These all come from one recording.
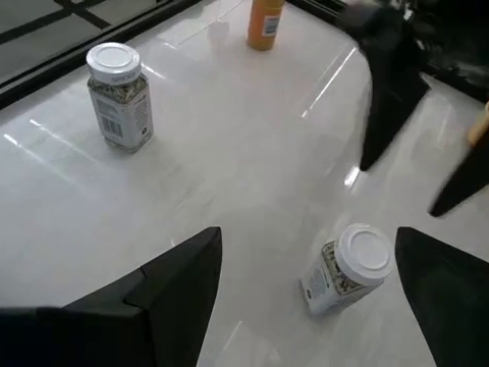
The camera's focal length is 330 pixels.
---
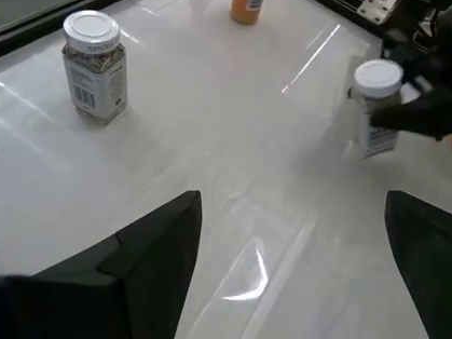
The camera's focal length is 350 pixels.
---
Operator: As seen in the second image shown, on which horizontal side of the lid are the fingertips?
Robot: right
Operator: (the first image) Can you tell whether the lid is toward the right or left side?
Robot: left
